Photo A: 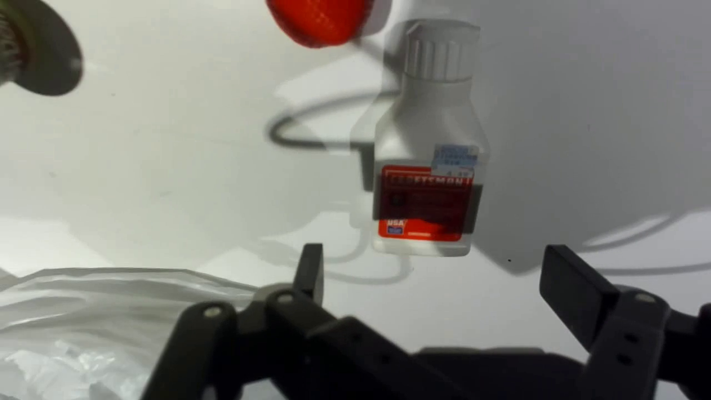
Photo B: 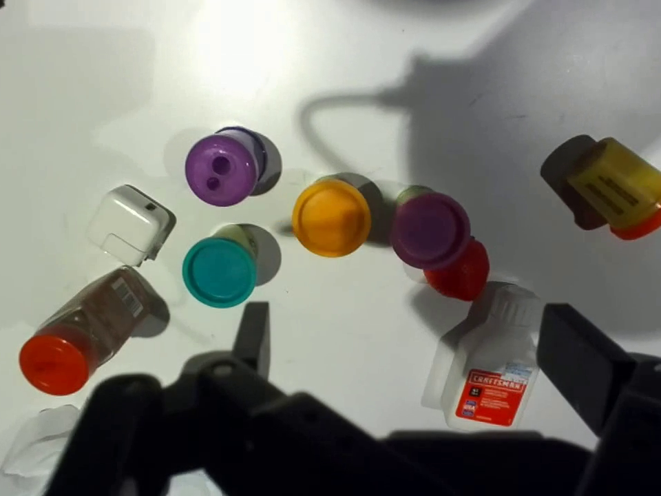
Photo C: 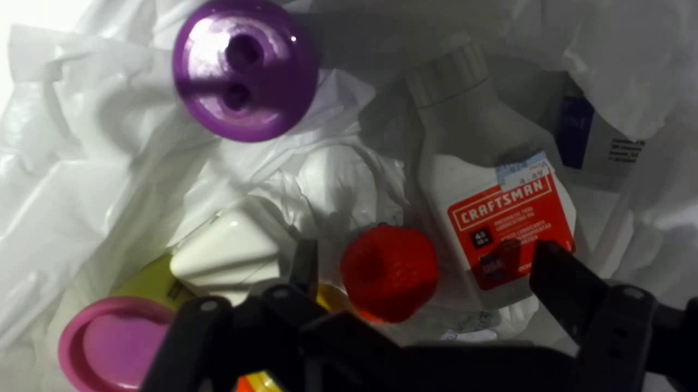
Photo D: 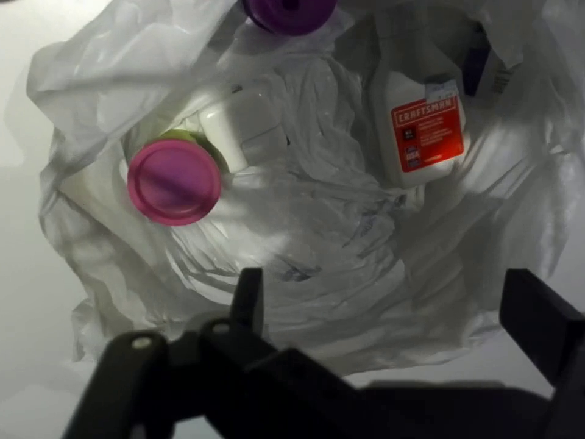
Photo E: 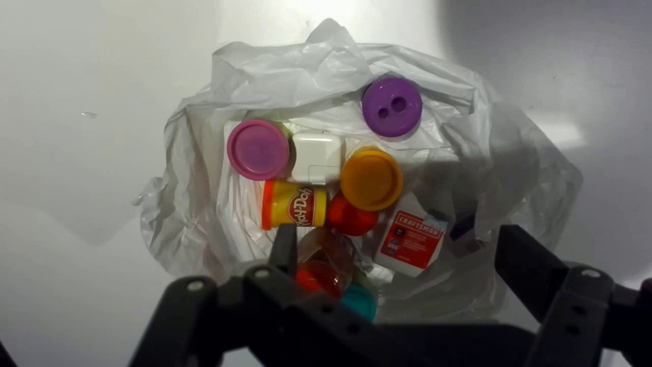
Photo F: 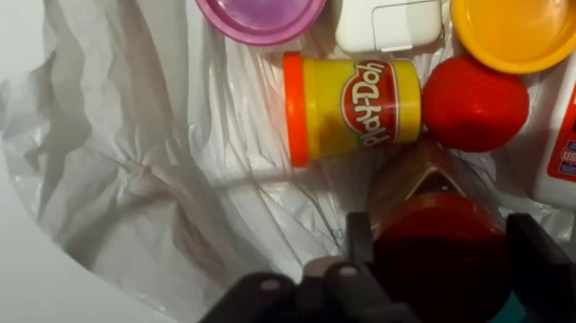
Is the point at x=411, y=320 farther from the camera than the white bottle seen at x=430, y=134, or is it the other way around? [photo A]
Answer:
The point at x=411, y=320 sits farther back.
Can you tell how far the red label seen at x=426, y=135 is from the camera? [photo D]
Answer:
11.4 in.
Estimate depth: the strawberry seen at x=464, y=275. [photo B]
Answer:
It's roughly 13.5 in from the lens.
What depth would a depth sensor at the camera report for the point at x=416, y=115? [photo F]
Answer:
Its depth is about 8.2 in.
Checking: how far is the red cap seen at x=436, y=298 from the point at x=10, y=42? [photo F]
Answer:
About 9.3 in.
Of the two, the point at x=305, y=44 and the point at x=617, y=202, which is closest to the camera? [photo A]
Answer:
The point at x=305, y=44 sits closer.
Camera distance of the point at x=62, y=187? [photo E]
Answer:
That's 15.4 in.
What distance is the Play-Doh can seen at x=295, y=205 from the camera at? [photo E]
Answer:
Somewhere near 12.9 in.
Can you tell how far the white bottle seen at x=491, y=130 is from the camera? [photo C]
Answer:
Approximately 6.3 in.
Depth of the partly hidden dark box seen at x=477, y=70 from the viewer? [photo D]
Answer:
Roughly 11.2 in from the viewpoint.
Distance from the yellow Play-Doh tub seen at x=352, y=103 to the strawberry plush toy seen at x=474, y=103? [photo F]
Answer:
About 1.9 in apart.
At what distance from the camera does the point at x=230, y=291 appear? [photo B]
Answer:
The depth is 13.6 in.
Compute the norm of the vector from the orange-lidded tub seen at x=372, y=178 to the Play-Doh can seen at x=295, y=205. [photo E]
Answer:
Just about 2.8 in.
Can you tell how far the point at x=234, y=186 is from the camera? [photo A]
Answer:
About 9.9 in.
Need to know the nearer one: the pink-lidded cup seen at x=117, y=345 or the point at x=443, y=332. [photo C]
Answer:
The pink-lidded cup seen at x=117, y=345 is nearer.
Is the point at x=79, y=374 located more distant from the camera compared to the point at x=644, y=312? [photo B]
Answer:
Nope
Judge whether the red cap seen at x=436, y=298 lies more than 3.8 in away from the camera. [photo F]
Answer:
Yep
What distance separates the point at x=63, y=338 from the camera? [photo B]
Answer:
Approximately 11.9 in.
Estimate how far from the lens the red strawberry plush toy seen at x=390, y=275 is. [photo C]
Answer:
It's about 6.7 in away.
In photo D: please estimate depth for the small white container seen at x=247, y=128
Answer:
The camera is 10.7 in from the small white container seen at x=247, y=128.
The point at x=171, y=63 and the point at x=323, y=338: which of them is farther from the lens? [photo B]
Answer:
the point at x=323, y=338
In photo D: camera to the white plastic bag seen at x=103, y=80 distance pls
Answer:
I'd estimate 8.4 in.
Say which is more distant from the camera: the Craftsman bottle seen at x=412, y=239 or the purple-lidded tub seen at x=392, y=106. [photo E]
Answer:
The Craftsman bottle is further.
